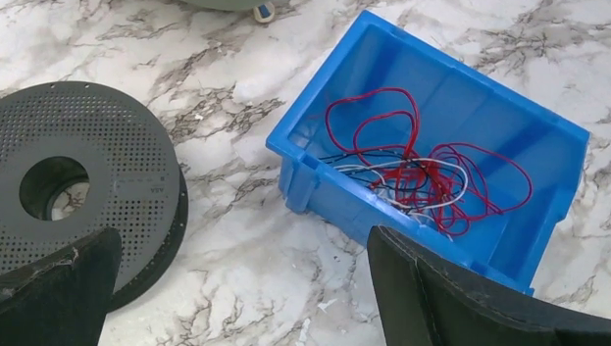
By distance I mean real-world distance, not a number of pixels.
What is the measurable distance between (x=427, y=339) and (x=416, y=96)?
0.32 metres

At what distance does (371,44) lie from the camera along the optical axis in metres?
0.38

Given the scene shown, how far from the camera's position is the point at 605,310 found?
1.362ft

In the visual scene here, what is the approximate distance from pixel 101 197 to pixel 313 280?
0.20m

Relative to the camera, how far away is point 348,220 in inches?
14.62

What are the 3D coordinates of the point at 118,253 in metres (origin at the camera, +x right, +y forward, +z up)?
(-0.064, 0.139, -0.027)

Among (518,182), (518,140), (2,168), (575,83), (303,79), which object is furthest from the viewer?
(575,83)

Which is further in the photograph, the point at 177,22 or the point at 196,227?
the point at 177,22

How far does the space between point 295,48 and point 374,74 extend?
0.12m

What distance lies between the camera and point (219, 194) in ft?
1.33

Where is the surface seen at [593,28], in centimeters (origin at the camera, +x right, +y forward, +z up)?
(34.7, 54.8, 17.4)

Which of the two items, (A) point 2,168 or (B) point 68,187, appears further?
(B) point 68,187

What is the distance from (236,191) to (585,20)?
47.8 cm

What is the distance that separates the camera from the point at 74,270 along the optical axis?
10.5 cm

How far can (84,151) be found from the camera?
1.100 feet

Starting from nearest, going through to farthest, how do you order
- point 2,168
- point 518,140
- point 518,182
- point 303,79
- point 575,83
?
point 2,168
point 518,140
point 518,182
point 303,79
point 575,83

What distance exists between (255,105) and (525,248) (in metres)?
0.28

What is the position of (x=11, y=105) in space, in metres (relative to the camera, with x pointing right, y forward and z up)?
(-0.253, 0.342, 0.058)

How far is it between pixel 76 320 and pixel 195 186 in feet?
1.00

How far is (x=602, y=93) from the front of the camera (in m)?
0.51

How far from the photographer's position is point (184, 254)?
0.38 metres

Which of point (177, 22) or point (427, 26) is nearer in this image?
point (177, 22)

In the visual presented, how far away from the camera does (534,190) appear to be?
1.350ft
